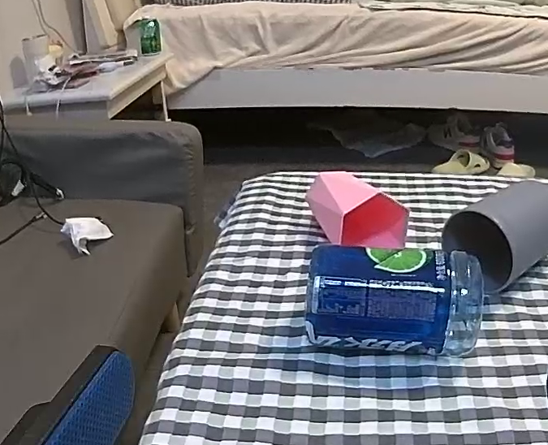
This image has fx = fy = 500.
Is the surface at (442, 440) farther from the camera than the surface at (303, 160)? Return JSON. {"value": false}
What's the straight distance from the surface at (241, 131) over to the surface at (303, 160)? (Unit: m) Return JSON. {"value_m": 0.41}
So how far away from us is the surface at (355, 89) in this picture? (Unit: m) Return JSON. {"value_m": 1.63}
How far into the scene is the surface at (241, 131), counting from the camera? (Unit: m) Return JSON. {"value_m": 2.18}
Distance of the surface at (511, 414) from the lens? (Unit: m) Return JSON. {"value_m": 0.27}
Measure how much further back the surface at (472, 152) is relative to the surface at (497, 299). (Unit: m) Return JSON. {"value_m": 1.45}
